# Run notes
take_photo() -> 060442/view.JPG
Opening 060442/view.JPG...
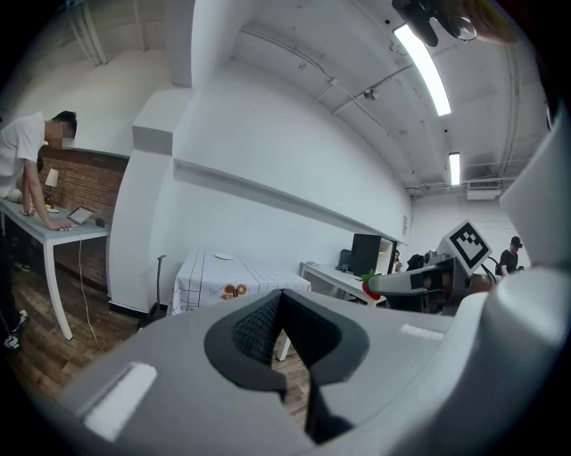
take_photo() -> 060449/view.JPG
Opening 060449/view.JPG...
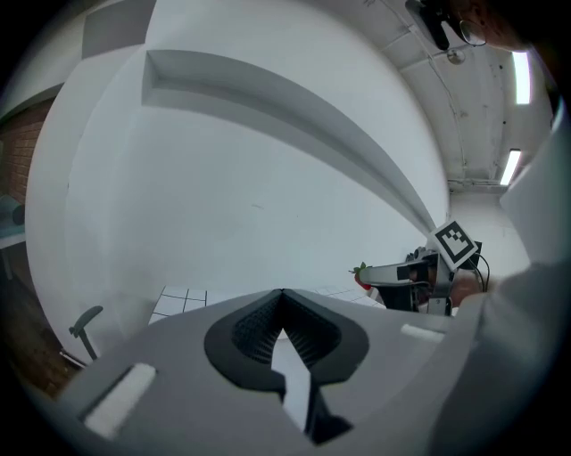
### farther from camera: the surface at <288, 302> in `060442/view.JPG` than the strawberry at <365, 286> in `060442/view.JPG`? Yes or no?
no

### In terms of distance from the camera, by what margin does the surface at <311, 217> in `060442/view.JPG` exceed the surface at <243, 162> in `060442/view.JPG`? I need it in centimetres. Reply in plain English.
About 56.2 cm further away.

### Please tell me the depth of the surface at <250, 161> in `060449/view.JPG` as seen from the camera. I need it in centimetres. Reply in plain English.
45.2 cm or so.

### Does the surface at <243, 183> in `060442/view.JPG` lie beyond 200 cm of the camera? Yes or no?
no

